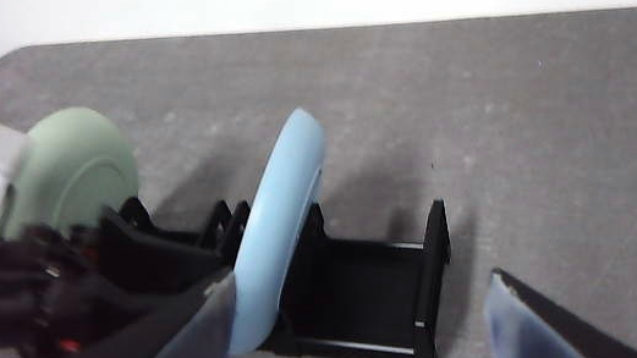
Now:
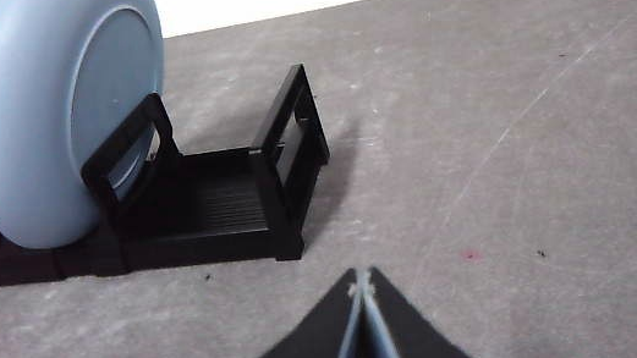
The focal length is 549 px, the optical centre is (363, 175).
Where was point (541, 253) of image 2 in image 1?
out of view
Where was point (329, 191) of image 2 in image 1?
[453, 300]
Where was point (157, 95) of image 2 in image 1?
[317, 205]
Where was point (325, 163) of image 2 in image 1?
[447, 262]
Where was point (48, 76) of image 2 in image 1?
[276, 273]
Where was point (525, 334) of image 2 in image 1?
out of view
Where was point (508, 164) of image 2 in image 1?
[608, 306]
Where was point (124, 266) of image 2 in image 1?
[297, 353]
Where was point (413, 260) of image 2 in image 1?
out of view
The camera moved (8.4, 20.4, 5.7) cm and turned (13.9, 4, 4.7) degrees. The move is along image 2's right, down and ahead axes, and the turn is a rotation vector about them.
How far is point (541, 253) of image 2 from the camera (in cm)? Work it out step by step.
Match in image 1: out of view, so can't triangulate
Estimated depth ≈ 29.4 cm
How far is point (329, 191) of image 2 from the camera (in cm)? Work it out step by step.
Match in image 1: (453, 300)
Lens distortion: small
With the camera's turn undone = (453, 300) rotated by (-13.9, -4, -4.7) degrees = (437, 442)
Disparity in y = 442 − 191 = 251 px
Pixels from centre = 442 − 175 = 267 px
Depth = (focal length × move down − pixels from centre × move ahead) ÷ disparity = (549 × 20.4 − 267 × 5.7) ÷ 251 = (11199.6 − 1521.9) ÷ 251 = 9677.7 ÷ 251 = 38.6 cm
